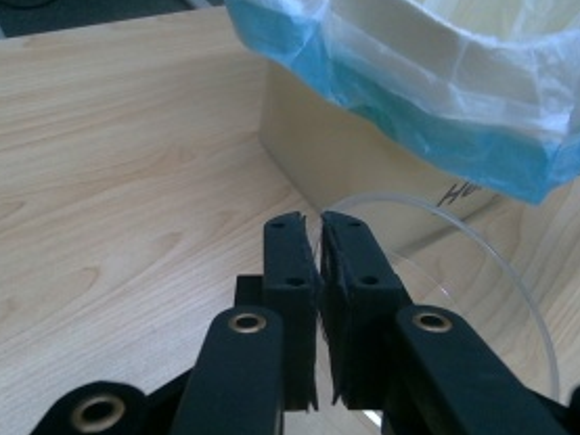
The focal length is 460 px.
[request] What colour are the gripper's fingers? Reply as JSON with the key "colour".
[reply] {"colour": "black"}
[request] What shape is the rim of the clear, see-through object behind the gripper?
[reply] Round
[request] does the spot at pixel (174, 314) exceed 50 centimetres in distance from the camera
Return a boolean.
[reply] false
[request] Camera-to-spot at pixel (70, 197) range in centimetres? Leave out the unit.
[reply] 26.4
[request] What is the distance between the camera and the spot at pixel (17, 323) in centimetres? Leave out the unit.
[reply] 21.0
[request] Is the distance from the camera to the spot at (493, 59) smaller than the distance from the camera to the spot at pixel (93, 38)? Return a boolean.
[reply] true
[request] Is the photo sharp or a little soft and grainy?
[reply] A little soft and grainy
